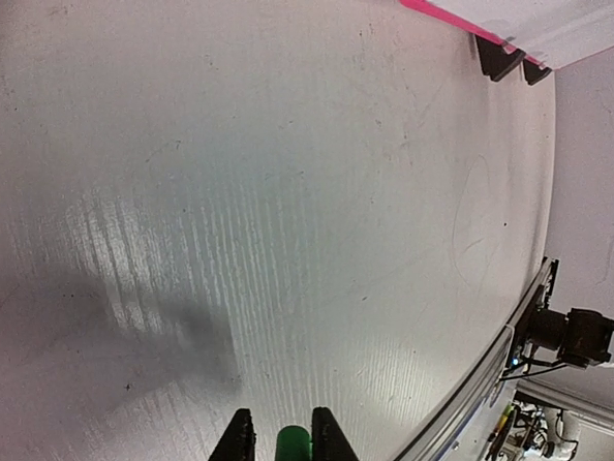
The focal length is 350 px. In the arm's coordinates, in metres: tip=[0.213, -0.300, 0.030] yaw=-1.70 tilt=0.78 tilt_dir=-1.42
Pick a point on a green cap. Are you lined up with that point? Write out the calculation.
Green cap: pixel (293, 460)
Going straight down, the gripper lands at: (289, 419)
Error right in the image ≈ -0.009 m
Error up in the image ≈ -0.002 m
Image right, in the arm's axes = (cos(yaw), sin(yaw)) = (cos(-1.70), sin(-1.70)) = (-0.129, -0.992)
Image up, in the arm's axes = (-sin(yaw), cos(yaw)) = (0.992, -0.129)
Move = error right × image right + error up × image up = -0.009 × (-0.129, -0.992) + (-0.002) × (0.992, -0.129) = (-0.001, 0.009) m
New position = tip + move = (0.213, -0.300) + (-0.001, 0.009) = (0.212, -0.291) m
Length of the move = √((-0.001)² + 0.009²) = 0.009 m
Lined up (within 0.02 m)? 0.009 < 0.02, so yes
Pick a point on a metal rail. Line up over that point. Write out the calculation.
Metal rail: pixel (483, 372)
Going straight down, the gripper lands at: (289, 419)
Error right in the image ≈ 0.316 m
Error up in the image ≈ -0.162 m (measured parallel to the ground, though from here the point appears above the landing spot)
Image right, in the arm's axes = (cos(yaw), sin(yaw)) = (cos(-1.70), sin(-1.70)) = (-0.129, -0.992)
Image up, in the arm's axes = (-sin(yaw), cos(yaw)) = (0.992, -0.129)
Move = error right × image right + error up × image up = 0.316 × (-0.129, -0.992) + (-0.162) × (0.992, -0.129) = (-0.201, -0.293) m
New position = tip + move = (0.213, -0.300) + (-0.201, -0.293) = (0.012, -0.593) m
Length of the move = √((-0.201)² + (-0.293)²) = 0.355 m
Already lined up (within 0.02 m)? 0.355 ≥ 0.02, so no
